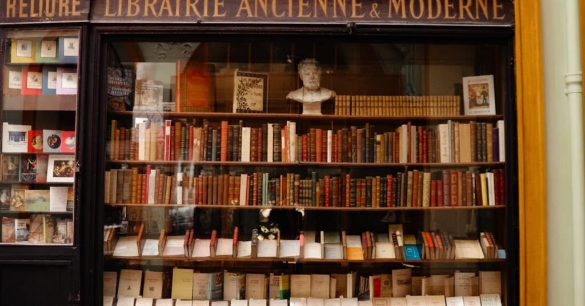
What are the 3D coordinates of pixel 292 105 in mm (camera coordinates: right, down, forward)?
(-2, -392, 4090)

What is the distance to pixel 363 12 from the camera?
147 inches

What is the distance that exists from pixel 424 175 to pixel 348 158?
2.01 ft

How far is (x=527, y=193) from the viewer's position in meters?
3.57

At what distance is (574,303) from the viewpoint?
3.42 m

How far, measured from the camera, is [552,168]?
140 inches

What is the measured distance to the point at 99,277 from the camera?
367 centimetres

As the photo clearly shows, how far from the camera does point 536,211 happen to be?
11.6ft

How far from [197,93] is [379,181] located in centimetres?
164

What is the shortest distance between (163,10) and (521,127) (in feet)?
9.14

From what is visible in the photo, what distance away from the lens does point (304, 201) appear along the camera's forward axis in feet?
13.0

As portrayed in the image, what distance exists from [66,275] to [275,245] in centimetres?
156

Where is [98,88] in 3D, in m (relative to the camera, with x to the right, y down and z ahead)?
(-1.45, -0.48, 3.71)

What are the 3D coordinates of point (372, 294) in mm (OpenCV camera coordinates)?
(629, 1114, 3908)

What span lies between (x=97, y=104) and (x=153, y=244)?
1.17 metres

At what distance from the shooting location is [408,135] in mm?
3975

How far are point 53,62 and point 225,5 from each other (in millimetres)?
1427

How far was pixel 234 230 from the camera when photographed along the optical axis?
398cm
